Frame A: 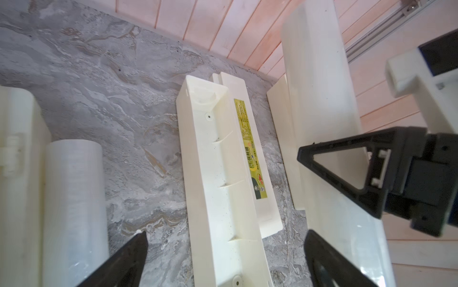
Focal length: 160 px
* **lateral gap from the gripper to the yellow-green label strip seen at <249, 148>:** 4.8 centimeters to the right
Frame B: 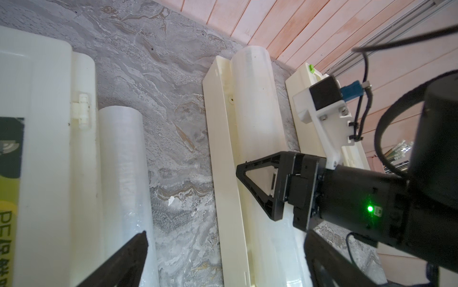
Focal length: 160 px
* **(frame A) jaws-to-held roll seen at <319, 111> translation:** 10.7 centimeters to the right, then 3.9 centimeters up, then 11.6 centimeters forward
